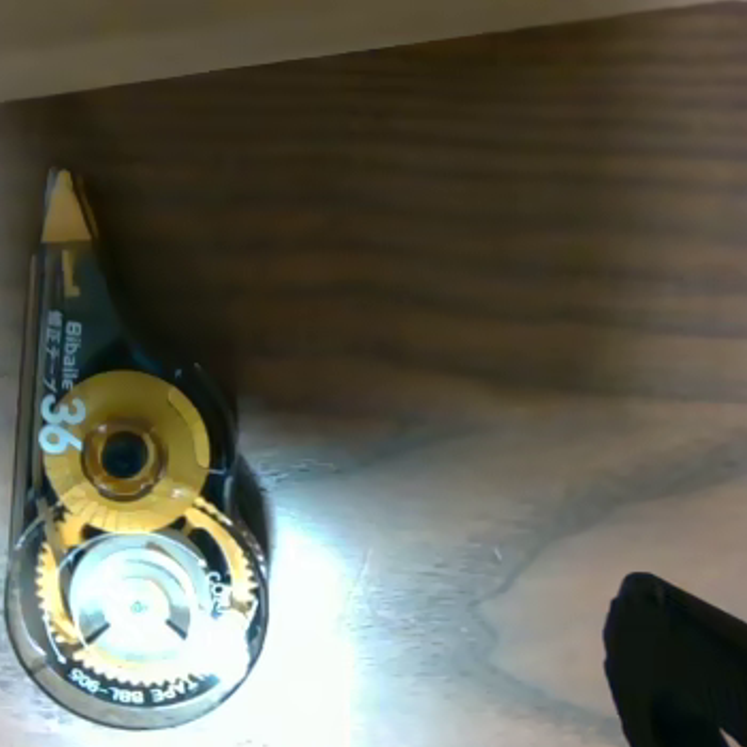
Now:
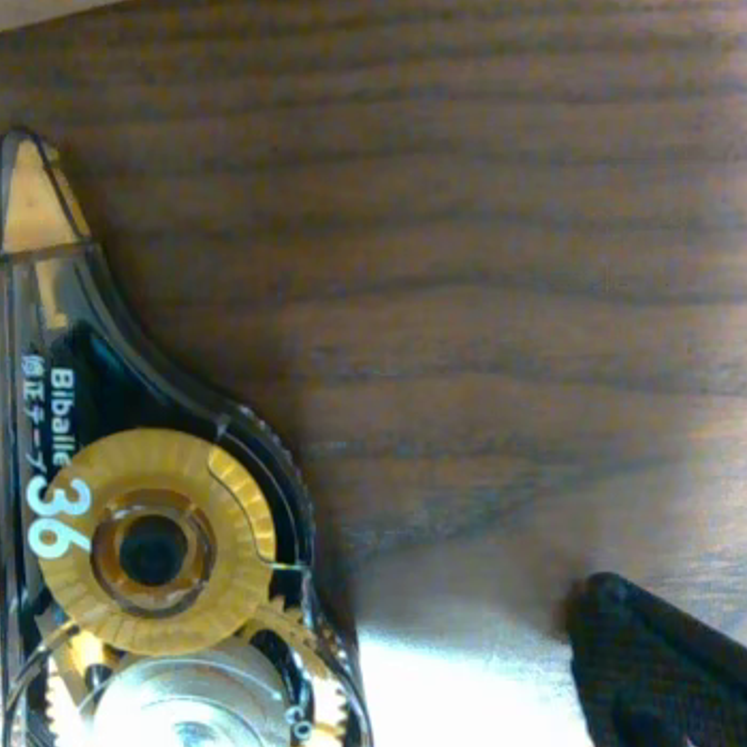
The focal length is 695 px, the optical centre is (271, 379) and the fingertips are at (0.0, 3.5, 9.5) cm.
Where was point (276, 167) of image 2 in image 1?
[238, 201]
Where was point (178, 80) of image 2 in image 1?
[176, 138]
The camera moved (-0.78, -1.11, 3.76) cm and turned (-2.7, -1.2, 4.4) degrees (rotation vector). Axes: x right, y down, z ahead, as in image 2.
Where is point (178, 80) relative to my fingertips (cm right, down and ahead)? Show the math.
In image 1: (176, 138)
Lens distortion: small
Without the rotation = (176, 138) rotated by (2.7, 1.2, -4.4) degrees = (170, 109)
Parallax in y = 109 - 80 = 29 px
Pixels from centre = 109 - 379 = -270 px
Depth = (focal length × move down - pixels from centre × move ahead) / parallax = (695 × (-1.11) - (-270) × 3.76) / 29 = (-771.45 - (-1015.2)) / 29 = 243.75 / 29 = 8.4 cm
Right of the camera = (x - centre x) × depth / focal length = (178 - 271) × 8.4 / 695 = -1.1 cm
Down from the camera = (y - centre y) × depth / focal length = (80 - 379) × 8.4 / 695 = -3.6 cm
Offset = (right, down, depth) - fingertips = (-1.1, -3.6, 8.4) - (0.0, 3.5, 9.5) = (-1.1, -7.1, -1.1) cm
Between the fingers? no
